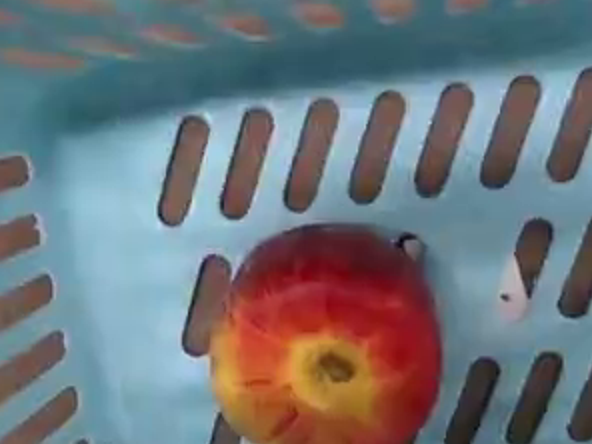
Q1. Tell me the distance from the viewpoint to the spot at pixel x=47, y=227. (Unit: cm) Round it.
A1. 26 centimetres

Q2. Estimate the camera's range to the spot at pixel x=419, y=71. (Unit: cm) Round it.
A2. 25 centimetres

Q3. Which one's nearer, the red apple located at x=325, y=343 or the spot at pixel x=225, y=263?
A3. the red apple located at x=325, y=343

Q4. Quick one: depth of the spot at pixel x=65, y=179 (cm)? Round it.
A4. 27 centimetres

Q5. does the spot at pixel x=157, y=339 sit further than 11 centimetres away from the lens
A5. yes

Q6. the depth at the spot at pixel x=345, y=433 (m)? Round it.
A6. 0.21 metres

